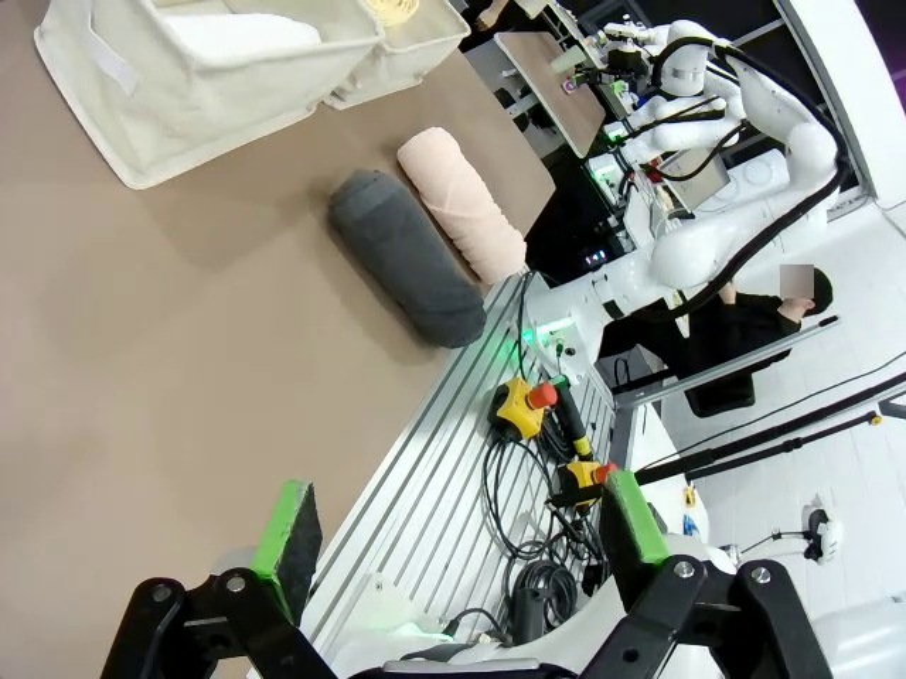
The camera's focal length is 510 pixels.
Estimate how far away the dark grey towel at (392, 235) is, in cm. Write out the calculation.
True span ≈ 20.6 cm
Edge pixels: (347, 181), (477, 337)
Apparent span = √((477 - 347)² + (337 - 181)²) = 203 px
Depth = focal length · true span / apparent span = 510 · 20.6 / 203 = 51.8 cm
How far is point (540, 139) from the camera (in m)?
2.58
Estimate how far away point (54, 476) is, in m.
0.23
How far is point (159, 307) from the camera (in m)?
0.33
